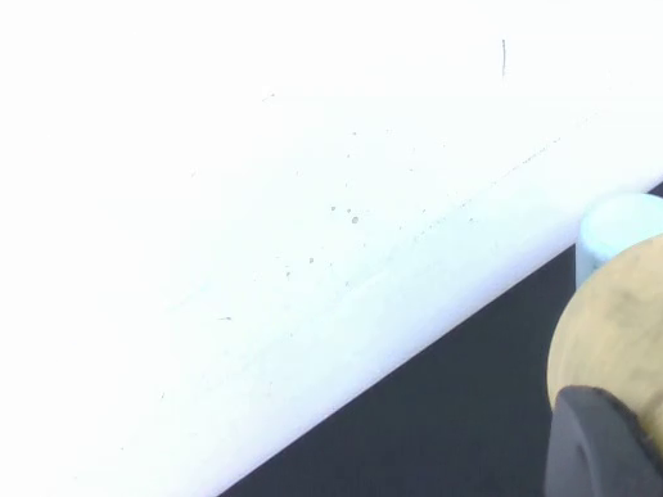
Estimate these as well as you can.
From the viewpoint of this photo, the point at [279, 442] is 0.60 m away.
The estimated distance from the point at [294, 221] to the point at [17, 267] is 0.17 m.
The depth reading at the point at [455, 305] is 0.62 m.
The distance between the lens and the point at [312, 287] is 0.55 m.
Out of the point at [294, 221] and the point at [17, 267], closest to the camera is the point at [17, 267].
